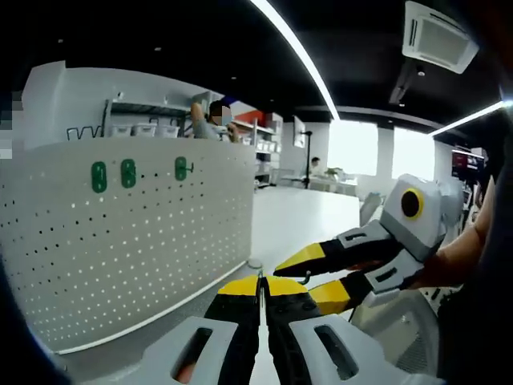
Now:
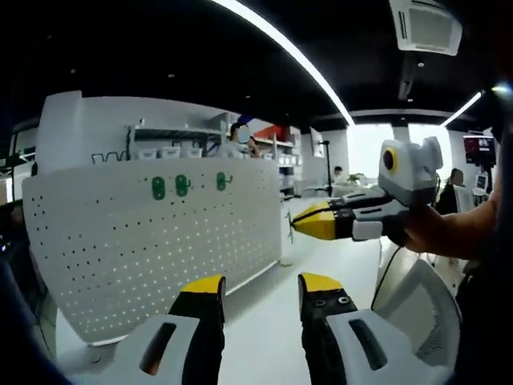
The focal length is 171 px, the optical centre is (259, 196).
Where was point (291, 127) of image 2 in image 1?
[274, 114]
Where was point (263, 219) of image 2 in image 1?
[234, 215]
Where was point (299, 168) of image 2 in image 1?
[277, 155]
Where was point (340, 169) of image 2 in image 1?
[317, 160]
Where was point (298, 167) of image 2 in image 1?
[276, 154]
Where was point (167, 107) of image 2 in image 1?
[150, 82]
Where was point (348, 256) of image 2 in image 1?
hidden
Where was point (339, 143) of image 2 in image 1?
[321, 136]
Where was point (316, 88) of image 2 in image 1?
[306, 78]
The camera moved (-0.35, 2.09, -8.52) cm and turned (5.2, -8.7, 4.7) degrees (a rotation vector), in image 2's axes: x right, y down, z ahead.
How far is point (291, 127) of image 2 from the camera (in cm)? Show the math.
Match in image 1: (274, 114)
Lens distortion: too large to triangulate
Estimated depth ~ 482.9 cm
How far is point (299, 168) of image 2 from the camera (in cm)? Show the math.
Match in image 1: (277, 155)
Lens distortion: small
Corrected for the turn = (277, 155) rotated by (-5.2, 8.7, -4.7) degrees = (300, 168)
Parallax in x = 300 - 299 = 1 px, too small to triangulate
Estimated depth ~ 463.8 cm
